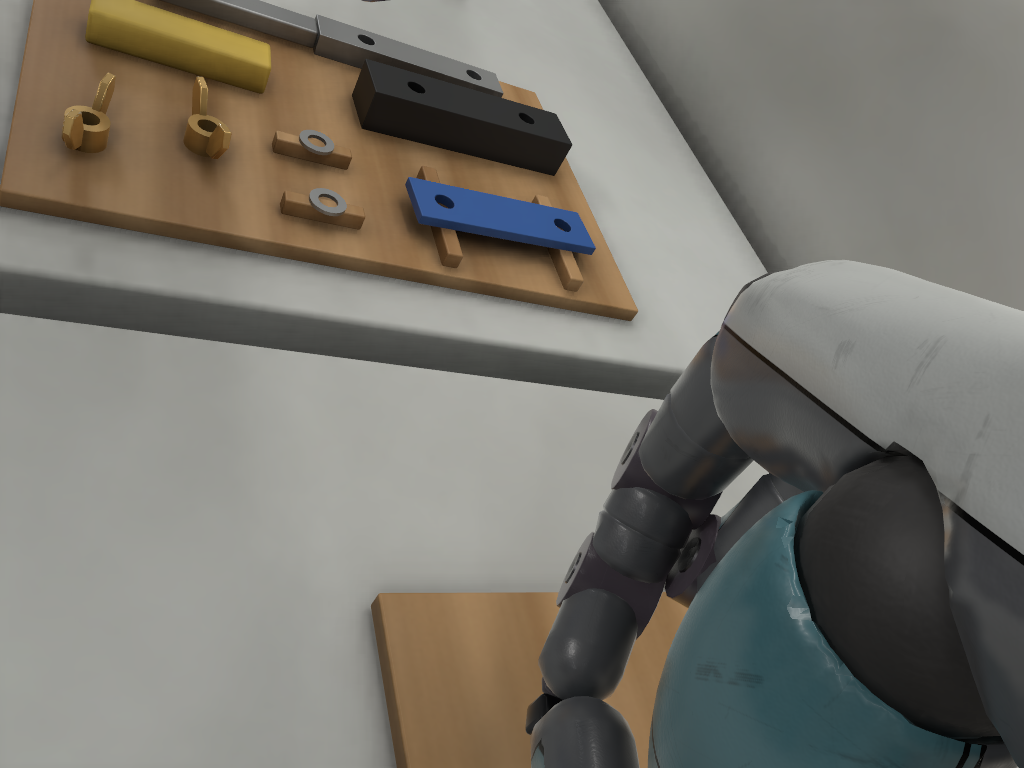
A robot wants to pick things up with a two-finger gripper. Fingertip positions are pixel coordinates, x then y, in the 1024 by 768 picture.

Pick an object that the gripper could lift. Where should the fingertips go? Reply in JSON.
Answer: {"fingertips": [[462, 177], [506, 282]]}

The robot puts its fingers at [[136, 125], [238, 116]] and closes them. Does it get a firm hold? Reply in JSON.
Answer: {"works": true}

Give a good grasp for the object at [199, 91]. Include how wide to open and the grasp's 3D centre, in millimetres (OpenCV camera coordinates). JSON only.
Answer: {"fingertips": [[140, 123], [259, 145]], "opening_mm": 48, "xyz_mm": [-130, -105, 370]}

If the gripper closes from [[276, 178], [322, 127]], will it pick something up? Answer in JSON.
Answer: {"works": true}

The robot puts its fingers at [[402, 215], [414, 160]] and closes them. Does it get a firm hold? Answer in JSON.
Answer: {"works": false, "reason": "misses"}

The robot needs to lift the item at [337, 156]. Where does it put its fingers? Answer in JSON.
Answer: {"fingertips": [[300, 190], [317, 122]]}

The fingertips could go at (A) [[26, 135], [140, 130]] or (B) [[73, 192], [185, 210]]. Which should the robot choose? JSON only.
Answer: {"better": "A", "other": "misses"}

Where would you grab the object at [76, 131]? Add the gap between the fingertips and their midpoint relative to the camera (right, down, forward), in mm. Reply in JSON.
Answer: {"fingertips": [[30, 116], [140, 143]], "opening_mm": 38, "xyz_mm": [-164, -98, 339]}

